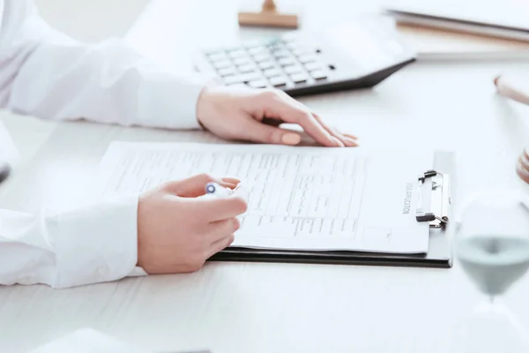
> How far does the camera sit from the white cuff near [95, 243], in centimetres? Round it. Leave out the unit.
104
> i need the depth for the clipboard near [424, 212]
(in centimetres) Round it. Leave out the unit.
106
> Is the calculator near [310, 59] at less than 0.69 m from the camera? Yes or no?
no
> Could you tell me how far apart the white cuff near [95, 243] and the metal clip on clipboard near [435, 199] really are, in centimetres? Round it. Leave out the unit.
27
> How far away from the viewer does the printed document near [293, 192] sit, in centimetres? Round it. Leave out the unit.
110
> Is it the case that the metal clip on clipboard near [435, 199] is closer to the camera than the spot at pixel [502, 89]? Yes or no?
yes
